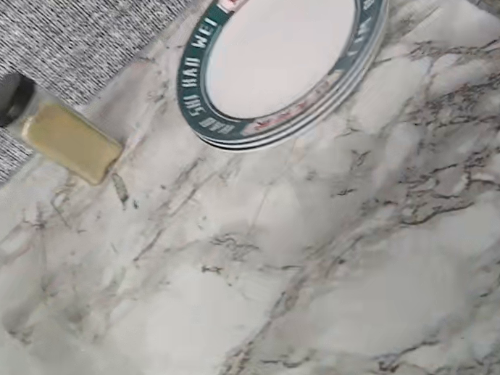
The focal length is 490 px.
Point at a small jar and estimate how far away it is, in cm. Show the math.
Pixel: (29, 111)
Opposite edges: (36, 151), (68, 106)
Apparent size = sqrt((68 - 36)^2 + (151 - 106)^2) = 55 px
Real size: about 4.3 cm
Distance = focal length * real size / apparent size = 490 * 4.3 / 55 = 38.3 cm
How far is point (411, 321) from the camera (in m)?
0.238
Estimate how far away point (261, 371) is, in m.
0.269
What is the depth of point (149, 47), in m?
0.519
